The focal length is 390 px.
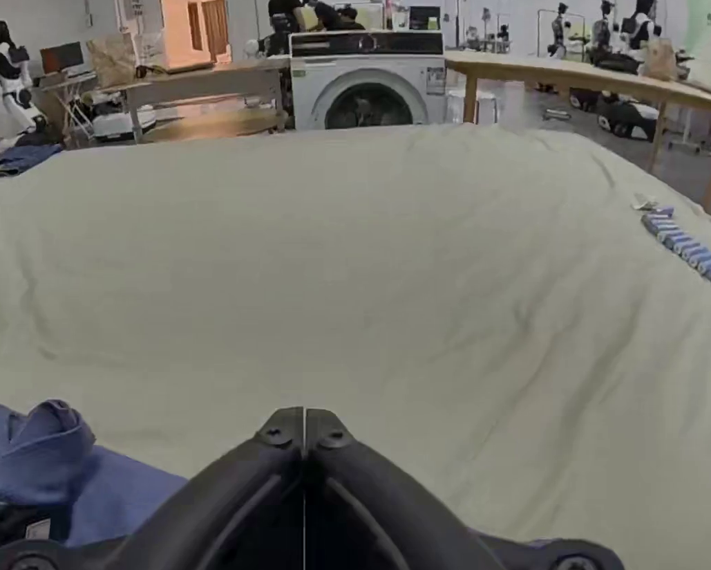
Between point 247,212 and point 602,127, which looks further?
point 602,127

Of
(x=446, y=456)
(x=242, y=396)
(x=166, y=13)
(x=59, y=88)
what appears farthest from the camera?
(x=166, y=13)

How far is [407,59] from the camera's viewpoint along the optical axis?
1.277 meters

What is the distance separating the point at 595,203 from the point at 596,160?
29.5cm

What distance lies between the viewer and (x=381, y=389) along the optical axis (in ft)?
1.051

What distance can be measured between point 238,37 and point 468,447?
21.406 feet

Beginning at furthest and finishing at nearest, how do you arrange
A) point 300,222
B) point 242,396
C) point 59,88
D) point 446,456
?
1. point 59,88
2. point 300,222
3. point 242,396
4. point 446,456

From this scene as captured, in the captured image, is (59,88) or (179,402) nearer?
(179,402)

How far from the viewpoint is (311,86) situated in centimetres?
133.2

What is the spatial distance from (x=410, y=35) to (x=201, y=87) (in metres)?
0.891

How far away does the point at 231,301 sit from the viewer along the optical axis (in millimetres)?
411

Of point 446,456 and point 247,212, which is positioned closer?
point 446,456

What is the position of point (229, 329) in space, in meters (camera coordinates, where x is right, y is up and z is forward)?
(-0.124, -0.046, 0.374)

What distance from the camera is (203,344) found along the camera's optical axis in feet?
1.164

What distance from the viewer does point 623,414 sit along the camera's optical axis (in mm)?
279

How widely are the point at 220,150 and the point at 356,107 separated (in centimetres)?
69.7

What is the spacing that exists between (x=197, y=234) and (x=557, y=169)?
2.342 feet

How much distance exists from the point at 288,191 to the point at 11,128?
3.993 meters

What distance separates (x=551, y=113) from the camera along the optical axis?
3.998 metres

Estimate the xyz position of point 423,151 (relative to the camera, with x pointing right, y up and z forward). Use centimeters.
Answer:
(15.8, 29.2, 83.8)

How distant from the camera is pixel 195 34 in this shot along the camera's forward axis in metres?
5.465

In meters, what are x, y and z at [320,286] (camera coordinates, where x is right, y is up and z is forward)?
(-0.039, -0.002, 0.434)

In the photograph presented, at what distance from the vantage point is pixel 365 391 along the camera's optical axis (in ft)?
1.045
